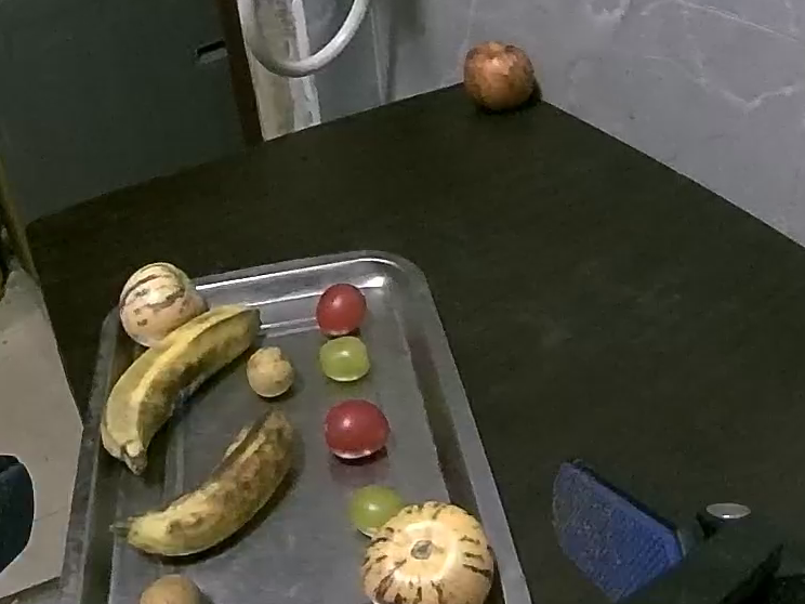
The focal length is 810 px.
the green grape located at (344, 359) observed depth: 453 millimetres
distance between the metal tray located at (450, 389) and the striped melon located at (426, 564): 136 millimetres
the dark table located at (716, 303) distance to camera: 465 millimetres
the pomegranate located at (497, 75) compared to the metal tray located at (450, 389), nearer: the metal tray
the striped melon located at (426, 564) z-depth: 302 millimetres
